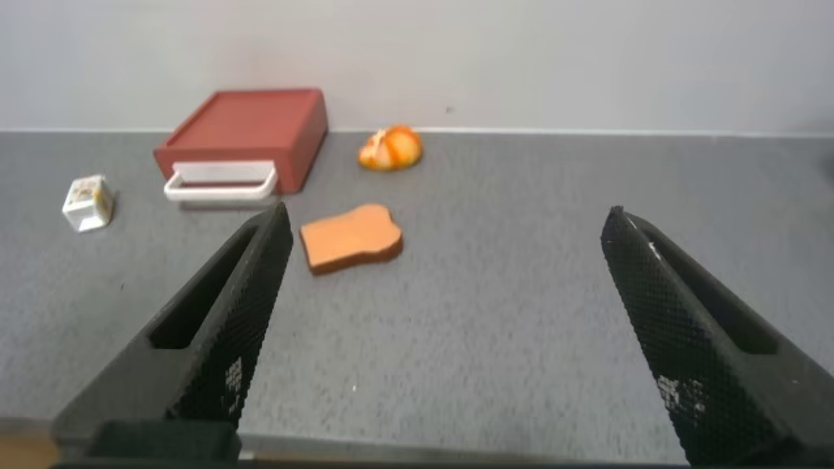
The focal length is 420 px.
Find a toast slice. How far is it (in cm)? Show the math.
Pixel: (348, 237)
Endpoints: (305, 247), (398, 226)
Span in pixels = sqrt((398 - 305)**2 + (247 - 226)**2) = 95 px
True span ~ 11.6 cm
Depth = focal length * true span / span in pixels = 420 * 11.6 / 95 = 51.3 cm
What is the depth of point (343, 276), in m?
0.50
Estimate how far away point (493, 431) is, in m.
0.36
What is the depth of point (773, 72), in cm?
66.2
